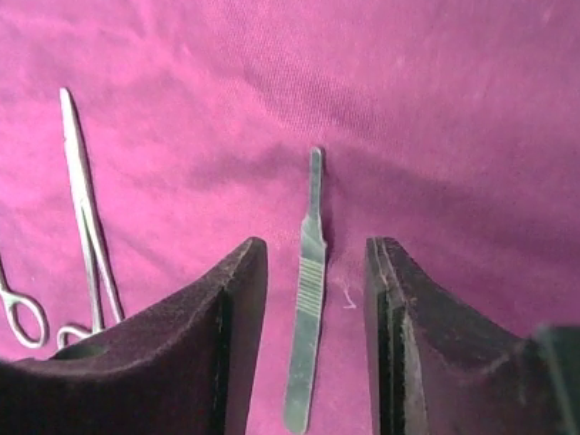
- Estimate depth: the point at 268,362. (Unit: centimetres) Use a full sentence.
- Along the camera's viewing axis, the point at 268,362 is 22 centimeters out.
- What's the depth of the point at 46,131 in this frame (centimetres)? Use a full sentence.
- The estimated depth of the point at 46,131 from the camera is 23 centimeters.
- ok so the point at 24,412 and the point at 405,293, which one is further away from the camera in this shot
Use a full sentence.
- Of the two, the point at 24,412 and the point at 405,293, the farther is the point at 405,293.
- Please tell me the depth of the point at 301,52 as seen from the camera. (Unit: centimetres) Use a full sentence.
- The distance between the camera and the point at 301,52 comes out to 16 centimeters.
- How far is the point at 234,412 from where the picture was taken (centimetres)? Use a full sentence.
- In this image, the depth of the point at 234,412 is roughly 11 centimeters.
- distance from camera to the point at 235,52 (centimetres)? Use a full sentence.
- The depth of the point at 235,52 is 18 centimeters.
